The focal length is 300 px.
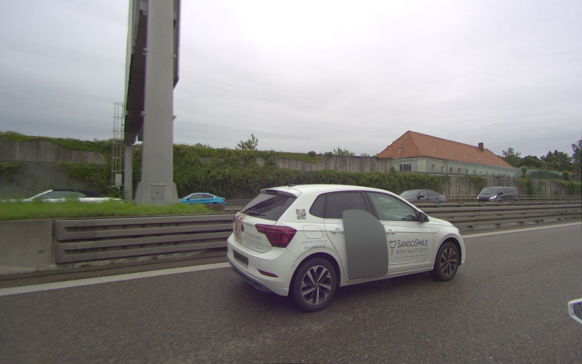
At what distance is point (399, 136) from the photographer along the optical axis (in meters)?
54.9

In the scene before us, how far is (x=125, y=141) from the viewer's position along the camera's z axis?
30138 millimetres

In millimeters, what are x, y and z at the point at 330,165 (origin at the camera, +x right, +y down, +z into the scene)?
(4984, -2401, 39931)

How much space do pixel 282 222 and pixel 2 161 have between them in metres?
34.0

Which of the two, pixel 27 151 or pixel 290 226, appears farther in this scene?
pixel 27 151

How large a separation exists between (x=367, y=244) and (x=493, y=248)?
500 centimetres

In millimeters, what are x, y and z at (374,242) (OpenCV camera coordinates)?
(1082, 746, 3979)

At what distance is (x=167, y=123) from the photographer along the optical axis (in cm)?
752

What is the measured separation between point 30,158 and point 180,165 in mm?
13189

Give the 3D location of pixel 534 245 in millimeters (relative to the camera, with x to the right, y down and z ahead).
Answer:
(6219, 1510, 7695)

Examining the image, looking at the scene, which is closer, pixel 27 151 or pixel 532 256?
pixel 532 256

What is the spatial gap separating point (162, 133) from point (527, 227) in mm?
12283

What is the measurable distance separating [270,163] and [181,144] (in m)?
10.5

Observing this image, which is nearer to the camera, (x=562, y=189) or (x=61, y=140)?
(x=61, y=140)

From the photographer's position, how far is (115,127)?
95.9 ft

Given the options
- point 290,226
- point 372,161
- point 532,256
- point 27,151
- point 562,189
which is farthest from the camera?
point 562,189

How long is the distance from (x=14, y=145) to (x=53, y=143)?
2791 millimetres

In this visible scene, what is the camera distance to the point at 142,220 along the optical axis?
2.72 m

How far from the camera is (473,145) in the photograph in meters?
71.2

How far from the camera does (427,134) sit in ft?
193

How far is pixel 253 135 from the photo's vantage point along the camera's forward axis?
4036 cm

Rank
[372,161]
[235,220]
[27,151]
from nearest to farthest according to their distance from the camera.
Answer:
[235,220] → [27,151] → [372,161]

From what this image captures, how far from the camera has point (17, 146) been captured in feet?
89.6
